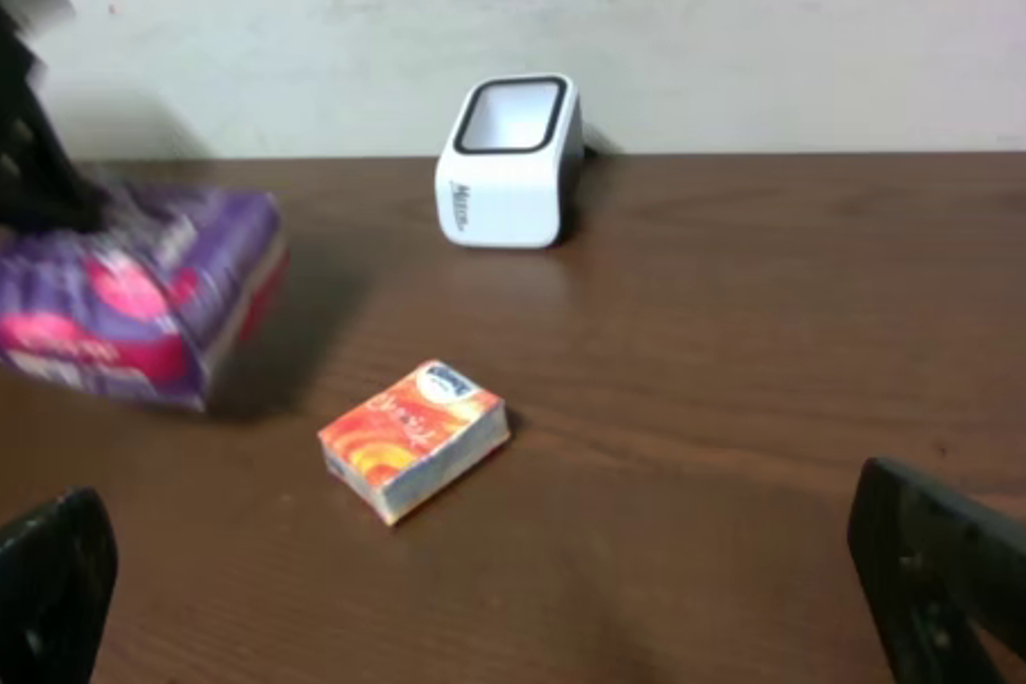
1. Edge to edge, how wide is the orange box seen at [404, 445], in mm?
73 millimeters
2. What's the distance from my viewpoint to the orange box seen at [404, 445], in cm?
32.2 centimeters
